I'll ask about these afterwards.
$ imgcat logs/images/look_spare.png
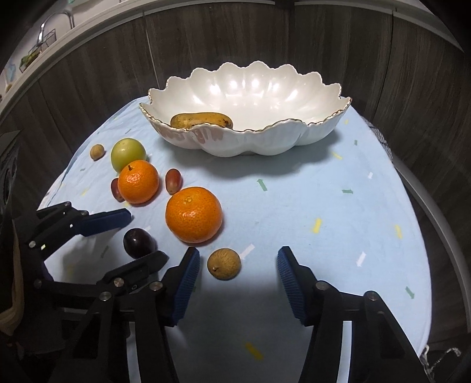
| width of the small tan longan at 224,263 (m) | 0.023 |
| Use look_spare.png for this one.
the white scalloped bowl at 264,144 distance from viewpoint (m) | 0.148 |
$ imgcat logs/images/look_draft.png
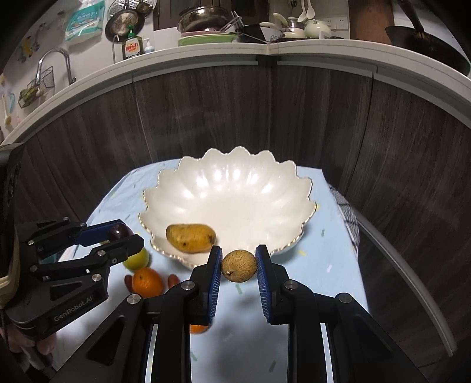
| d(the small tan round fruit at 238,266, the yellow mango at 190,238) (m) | 0.153 |
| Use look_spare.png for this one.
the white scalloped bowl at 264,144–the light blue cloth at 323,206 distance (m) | 0.078 |
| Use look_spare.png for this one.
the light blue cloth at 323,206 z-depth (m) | 0.154 |
